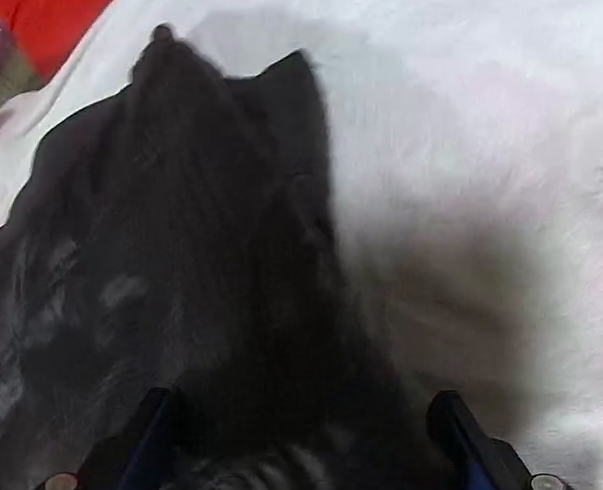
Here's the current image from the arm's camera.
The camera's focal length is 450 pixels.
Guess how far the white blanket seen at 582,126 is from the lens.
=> 128 mm.
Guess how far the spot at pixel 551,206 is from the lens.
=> 124 mm.
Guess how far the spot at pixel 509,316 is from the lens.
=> 120 mm.
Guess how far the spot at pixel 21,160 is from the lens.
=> 591 mm.
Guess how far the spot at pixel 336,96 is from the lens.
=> 203 mm.
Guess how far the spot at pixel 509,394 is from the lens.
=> 112 mm.
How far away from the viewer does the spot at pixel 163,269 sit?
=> It's 144 mm away.
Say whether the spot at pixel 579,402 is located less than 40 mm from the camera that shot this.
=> no
